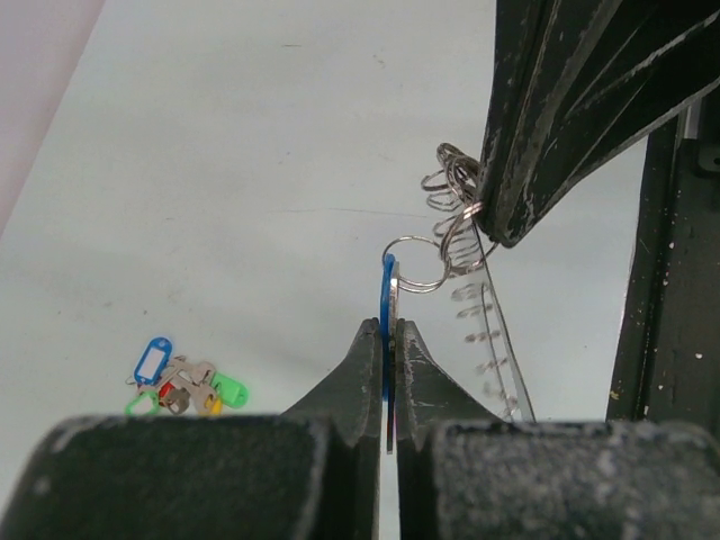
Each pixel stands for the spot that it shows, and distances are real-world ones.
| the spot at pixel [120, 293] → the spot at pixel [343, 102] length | 12.4 in. |
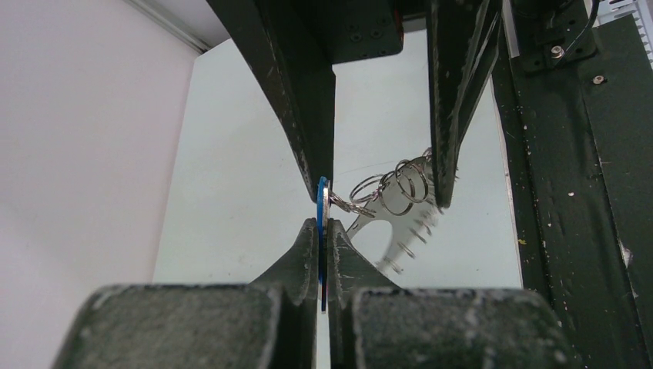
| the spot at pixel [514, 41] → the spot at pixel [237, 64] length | 23.0 in. |
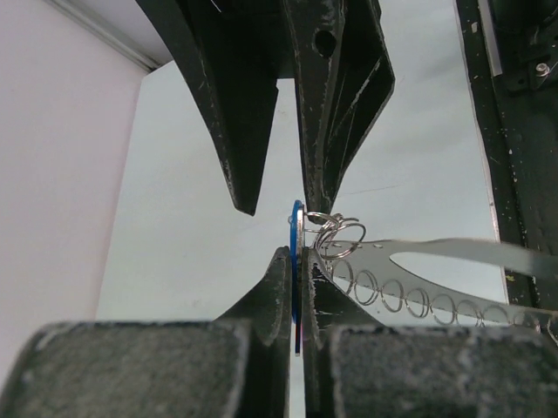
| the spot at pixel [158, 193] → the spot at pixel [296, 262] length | 26.0 in. |
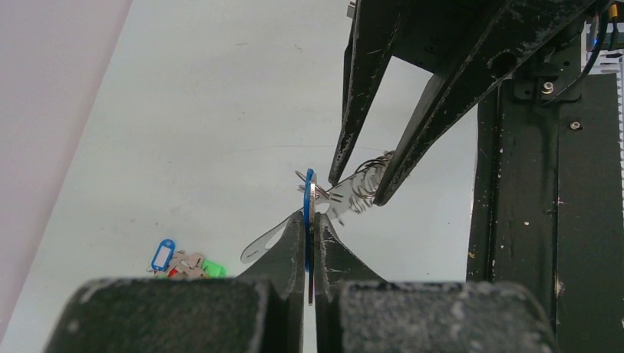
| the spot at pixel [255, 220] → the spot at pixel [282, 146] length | 4.6 in. |
